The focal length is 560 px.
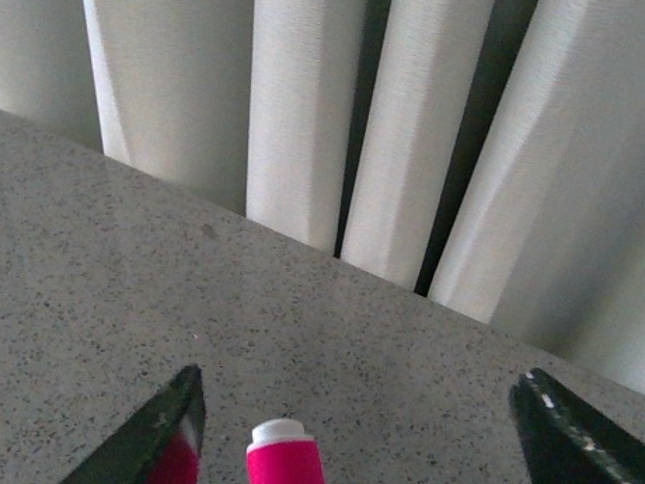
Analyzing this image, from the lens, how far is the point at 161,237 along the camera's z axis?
348mm

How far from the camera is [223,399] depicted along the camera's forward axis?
0.859ft

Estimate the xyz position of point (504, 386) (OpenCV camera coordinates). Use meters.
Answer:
(0.093, 0.074, 0.286)

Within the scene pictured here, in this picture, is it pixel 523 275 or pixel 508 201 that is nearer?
pixel 508 201

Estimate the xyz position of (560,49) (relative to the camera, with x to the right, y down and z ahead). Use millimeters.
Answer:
(91, -73, 217)

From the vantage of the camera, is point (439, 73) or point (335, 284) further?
point (335, 284)

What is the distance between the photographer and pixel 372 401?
0.887ft

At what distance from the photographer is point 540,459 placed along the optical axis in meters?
0.087

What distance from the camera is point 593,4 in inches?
8.03

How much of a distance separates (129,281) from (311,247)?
11.3cm

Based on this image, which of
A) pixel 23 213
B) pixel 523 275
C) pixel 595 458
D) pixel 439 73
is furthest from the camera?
pixel 23 213

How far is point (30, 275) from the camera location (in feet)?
1.014

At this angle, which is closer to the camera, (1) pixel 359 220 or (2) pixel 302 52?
(2) pixel 302 52

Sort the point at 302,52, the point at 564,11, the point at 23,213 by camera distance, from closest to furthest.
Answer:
the point at 564,11
the point at 302,52
the point at 23,213

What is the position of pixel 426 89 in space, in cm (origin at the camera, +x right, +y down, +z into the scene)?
(4.6, -6.8, 25.2)

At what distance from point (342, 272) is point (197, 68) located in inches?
6.09

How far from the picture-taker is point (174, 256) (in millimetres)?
337

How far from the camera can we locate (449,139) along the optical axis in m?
0.276

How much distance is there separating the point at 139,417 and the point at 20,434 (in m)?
0.196

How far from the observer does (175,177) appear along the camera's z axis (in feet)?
1.312

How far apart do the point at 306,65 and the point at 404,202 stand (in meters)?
0.087

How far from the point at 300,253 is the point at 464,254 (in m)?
0.101

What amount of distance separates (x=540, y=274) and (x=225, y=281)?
0.182 metres
